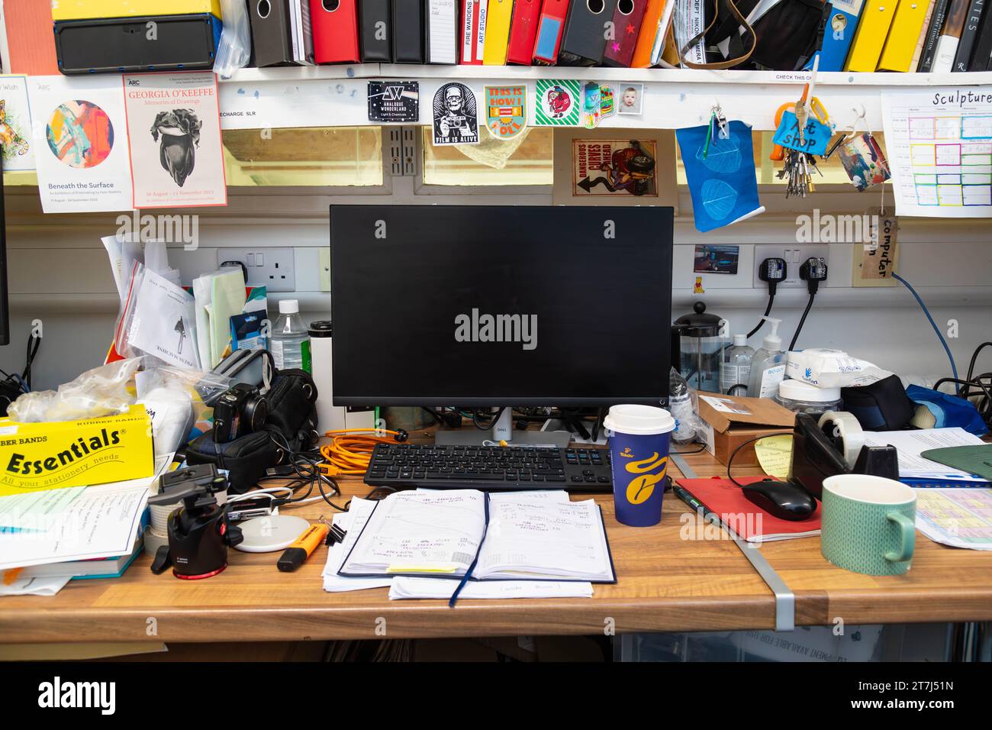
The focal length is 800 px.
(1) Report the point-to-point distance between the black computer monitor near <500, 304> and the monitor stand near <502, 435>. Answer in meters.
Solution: 0.209
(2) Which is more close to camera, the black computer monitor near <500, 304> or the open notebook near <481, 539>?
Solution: open notebook
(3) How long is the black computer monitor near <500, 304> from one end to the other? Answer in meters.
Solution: 0.517
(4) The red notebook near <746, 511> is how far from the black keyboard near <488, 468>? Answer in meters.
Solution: 0.350
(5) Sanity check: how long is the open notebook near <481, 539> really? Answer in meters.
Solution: 0.293
